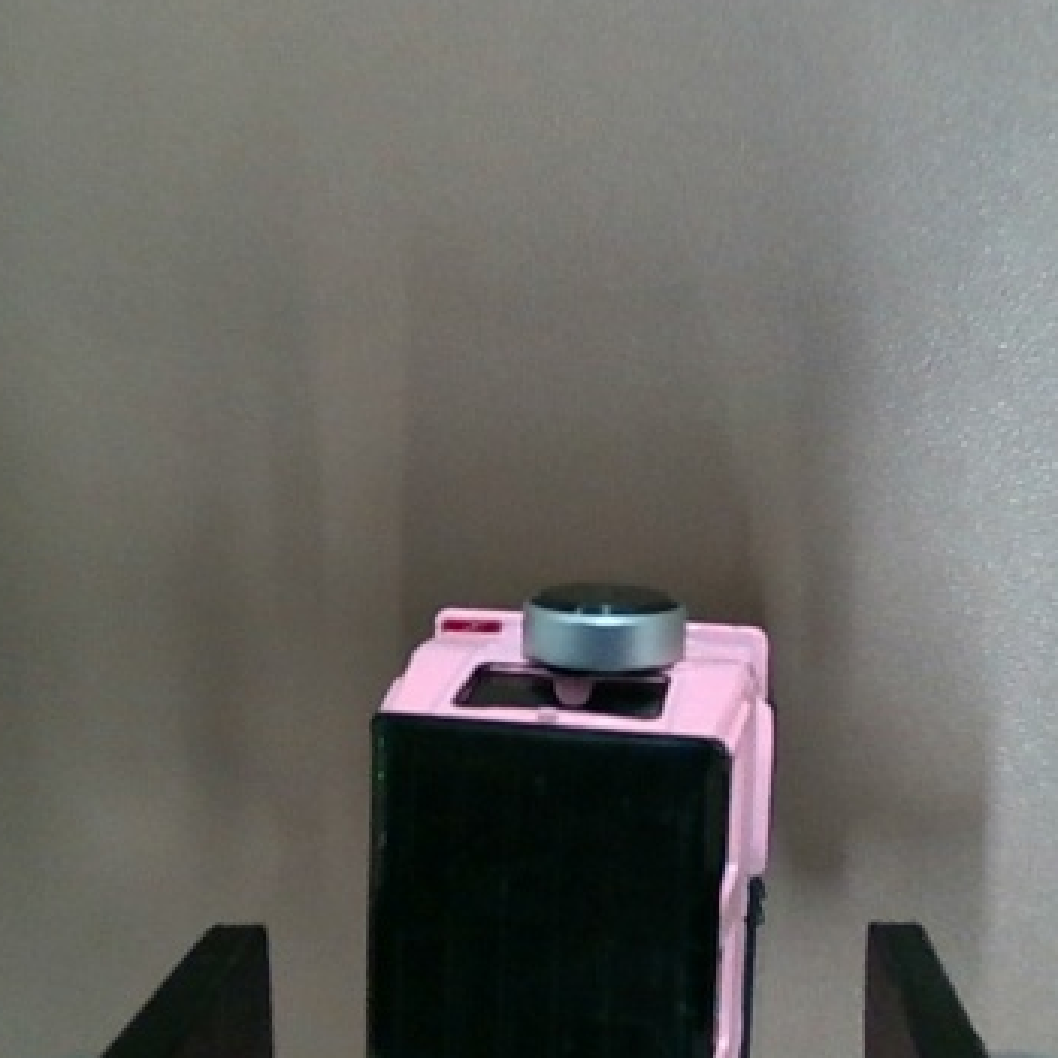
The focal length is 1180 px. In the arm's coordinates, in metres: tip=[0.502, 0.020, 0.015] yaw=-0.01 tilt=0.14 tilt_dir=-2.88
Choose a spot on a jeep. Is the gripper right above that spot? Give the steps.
Jeep: at (572, 959)
Going straight down, the gripper lands at: (567, 960)
Error right in the picture ≈ 0.007 m
Error up in the picture ≈ 0.018 m
Picture right, in the arm's axes = (cos(yaw), sin(yaw)) = (cos(-0.01), sin(-0.01)) = (1.000, -0.010)
Picture up, in the arm's axes = (-sin(yaw), cos(yaw)) = (0.010, 1.000)
Move = error right × picture right + error up × picture up = 0.007 × (1.000, -0.010) + 0.018 × (0.010, 1.000) = (0.007, 0.018) m
Target = tip + move = (0.502, 0.020) + (0.007, 0.018) = (0.509, 0.038) m
Distance to move = √(0.007² + 0.018²) = 0.019 m
Lined up (within 0.02 m)? 0.019 < 0.02, so yes
